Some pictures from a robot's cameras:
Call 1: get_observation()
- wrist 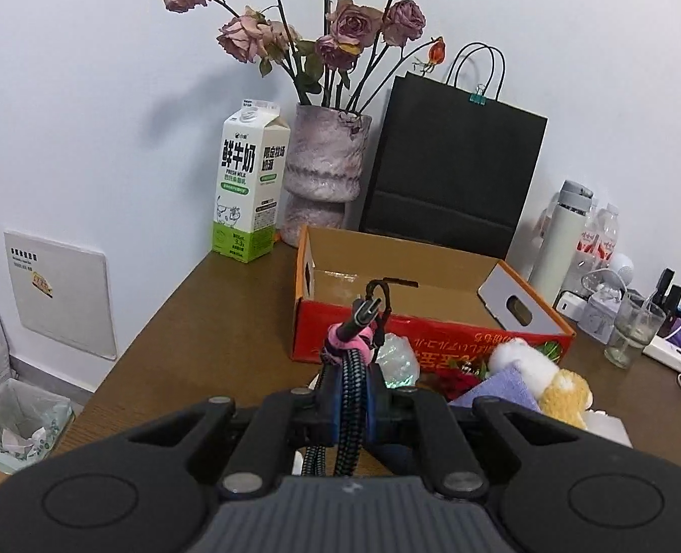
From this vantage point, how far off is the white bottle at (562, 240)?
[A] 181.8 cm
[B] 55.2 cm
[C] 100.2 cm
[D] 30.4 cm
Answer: B
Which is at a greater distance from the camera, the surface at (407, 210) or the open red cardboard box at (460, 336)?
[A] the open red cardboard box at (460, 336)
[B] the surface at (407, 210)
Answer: B
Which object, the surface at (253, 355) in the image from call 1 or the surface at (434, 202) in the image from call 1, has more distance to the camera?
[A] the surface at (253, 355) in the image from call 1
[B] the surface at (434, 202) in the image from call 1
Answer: B
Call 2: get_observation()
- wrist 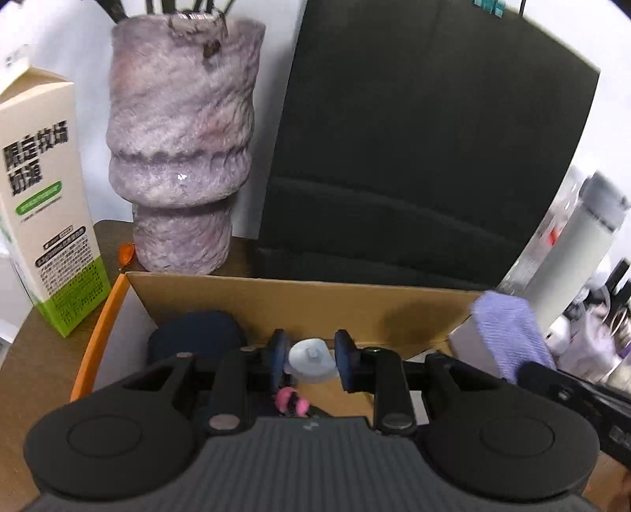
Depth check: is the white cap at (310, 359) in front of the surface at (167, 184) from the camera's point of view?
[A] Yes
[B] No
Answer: A
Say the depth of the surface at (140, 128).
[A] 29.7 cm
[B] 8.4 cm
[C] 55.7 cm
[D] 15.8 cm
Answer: D
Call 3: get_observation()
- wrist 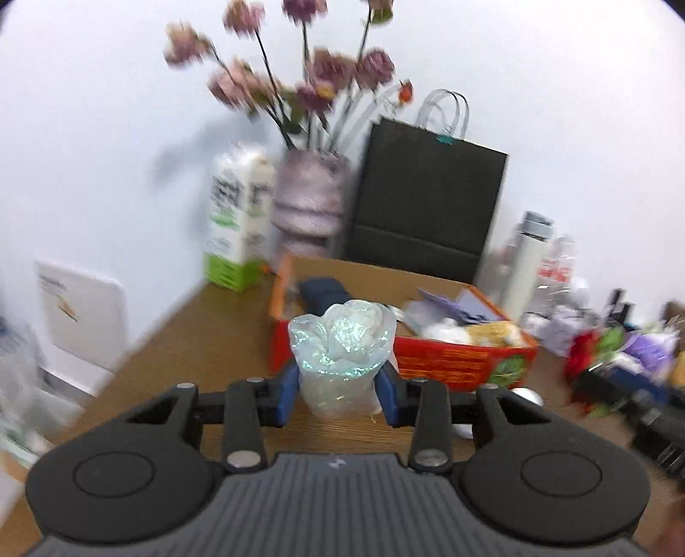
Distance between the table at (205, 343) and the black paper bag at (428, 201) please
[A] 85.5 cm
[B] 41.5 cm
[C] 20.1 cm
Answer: B
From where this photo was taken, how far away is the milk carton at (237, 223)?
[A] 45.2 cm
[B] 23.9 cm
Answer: A
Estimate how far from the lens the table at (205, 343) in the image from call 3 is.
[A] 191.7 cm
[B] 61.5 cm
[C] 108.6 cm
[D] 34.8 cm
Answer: D
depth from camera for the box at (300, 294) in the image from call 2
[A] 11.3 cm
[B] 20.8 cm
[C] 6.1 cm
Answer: B
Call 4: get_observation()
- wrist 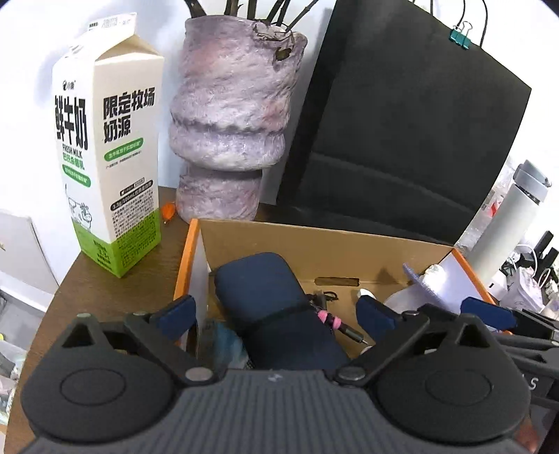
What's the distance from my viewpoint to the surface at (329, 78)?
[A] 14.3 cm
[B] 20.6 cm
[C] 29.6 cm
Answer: B
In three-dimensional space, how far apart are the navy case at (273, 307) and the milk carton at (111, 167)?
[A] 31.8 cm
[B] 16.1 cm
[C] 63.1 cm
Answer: B
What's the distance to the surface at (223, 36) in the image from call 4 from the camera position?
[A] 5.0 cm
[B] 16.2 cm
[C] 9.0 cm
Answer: B
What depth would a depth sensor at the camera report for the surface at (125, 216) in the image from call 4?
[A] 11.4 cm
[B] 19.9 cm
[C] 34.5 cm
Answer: B
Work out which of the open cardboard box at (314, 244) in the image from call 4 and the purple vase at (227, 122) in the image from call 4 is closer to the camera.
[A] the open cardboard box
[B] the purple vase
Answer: B
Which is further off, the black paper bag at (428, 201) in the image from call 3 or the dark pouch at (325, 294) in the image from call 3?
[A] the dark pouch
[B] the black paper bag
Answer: B
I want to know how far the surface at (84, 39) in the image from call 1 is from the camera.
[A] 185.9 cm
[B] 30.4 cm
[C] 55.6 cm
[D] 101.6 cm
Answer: C
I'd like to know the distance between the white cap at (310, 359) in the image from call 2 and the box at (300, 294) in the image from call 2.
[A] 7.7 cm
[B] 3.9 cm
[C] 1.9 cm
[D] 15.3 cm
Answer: A
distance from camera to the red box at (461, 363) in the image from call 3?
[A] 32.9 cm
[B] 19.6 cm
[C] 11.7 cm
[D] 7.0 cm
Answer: A
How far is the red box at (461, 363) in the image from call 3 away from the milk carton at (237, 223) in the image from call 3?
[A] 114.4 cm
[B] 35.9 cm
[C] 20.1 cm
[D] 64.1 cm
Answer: B
